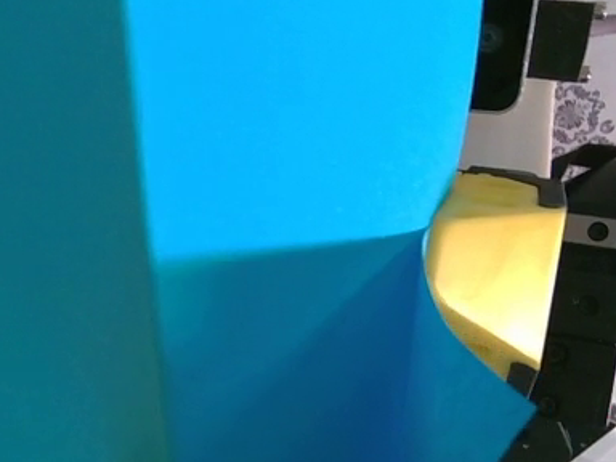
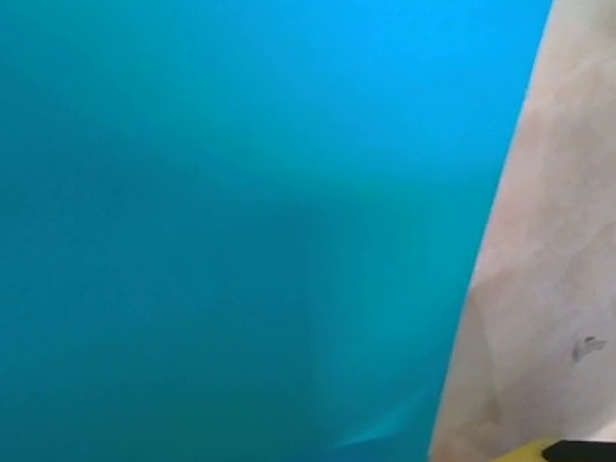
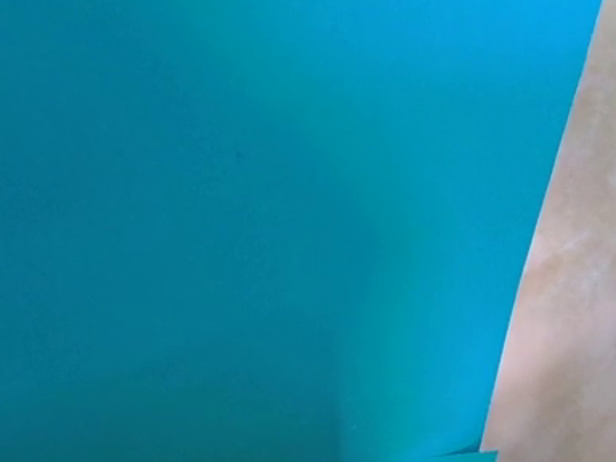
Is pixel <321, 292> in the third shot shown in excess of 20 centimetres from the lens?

No

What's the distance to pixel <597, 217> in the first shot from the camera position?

~18.2 centimetres

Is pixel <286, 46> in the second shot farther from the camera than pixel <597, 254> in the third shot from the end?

No

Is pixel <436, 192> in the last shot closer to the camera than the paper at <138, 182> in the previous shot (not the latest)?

No

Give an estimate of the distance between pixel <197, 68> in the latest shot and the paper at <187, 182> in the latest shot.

~1.2 centimetres

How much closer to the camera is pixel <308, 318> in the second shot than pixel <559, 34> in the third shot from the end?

8.9 centimetres

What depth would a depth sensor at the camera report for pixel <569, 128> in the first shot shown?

~71.4 centimetres

